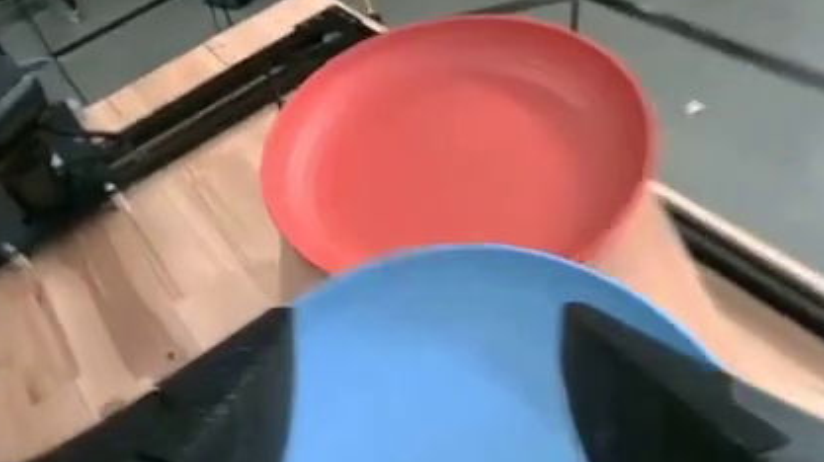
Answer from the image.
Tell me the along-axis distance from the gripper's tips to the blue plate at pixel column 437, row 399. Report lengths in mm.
111 mm
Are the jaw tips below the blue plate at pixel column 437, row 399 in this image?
no
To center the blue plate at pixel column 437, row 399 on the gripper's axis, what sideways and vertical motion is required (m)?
right: 0.015 m, then down: 0.095 m
